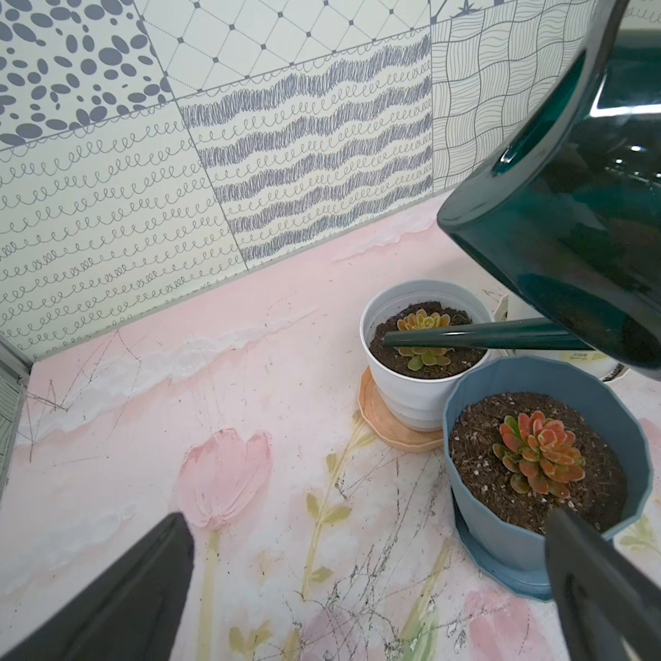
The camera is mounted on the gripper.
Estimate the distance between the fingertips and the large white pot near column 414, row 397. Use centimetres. 24.2
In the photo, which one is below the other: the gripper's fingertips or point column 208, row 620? point column 208, row 620
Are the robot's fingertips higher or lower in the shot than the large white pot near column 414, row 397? lower
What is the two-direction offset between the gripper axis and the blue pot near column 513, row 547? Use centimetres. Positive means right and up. [9.7, -15.0]
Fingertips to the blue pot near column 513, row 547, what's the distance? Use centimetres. 20.2
